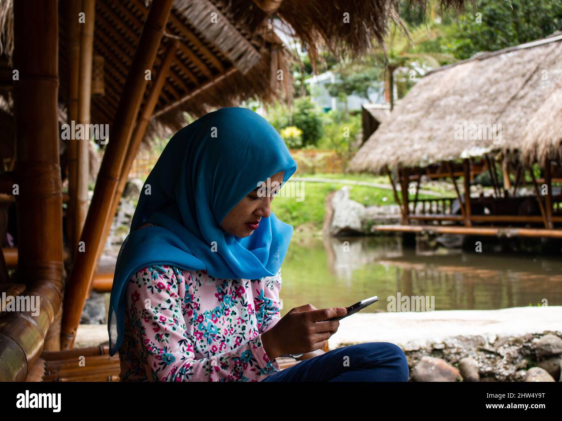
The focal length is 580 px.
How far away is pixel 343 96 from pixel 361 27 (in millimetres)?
21677

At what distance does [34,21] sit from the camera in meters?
2.23

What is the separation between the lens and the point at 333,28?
3.61m

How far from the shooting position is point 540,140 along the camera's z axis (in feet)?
28.9

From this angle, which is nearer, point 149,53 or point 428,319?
point 149,53

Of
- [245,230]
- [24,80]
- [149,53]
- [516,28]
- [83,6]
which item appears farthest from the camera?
[516,28]

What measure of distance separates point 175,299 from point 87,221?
1697 mm

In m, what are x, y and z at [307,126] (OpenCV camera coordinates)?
(1.03, -3.31, 22.98)

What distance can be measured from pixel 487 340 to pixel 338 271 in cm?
630

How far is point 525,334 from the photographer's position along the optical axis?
3.71 meters

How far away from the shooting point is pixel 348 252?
1325cm

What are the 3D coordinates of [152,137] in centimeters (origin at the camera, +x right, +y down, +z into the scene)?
(-164, -93, 741)

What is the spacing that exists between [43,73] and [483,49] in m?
17.4

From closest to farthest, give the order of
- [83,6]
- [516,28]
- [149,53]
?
[149,53]
[83,6]
[516,28]

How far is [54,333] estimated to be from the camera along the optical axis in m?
2.83

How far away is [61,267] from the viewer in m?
2.48

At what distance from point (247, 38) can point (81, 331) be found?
7.96 ft

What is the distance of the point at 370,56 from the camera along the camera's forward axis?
396 centimetres

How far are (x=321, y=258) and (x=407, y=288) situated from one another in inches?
155

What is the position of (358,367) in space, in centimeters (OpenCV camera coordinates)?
(18, 36, 134)

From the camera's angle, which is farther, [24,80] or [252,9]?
[252,9]

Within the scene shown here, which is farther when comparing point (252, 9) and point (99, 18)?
point (99, 18)

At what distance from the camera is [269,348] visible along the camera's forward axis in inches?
50.0
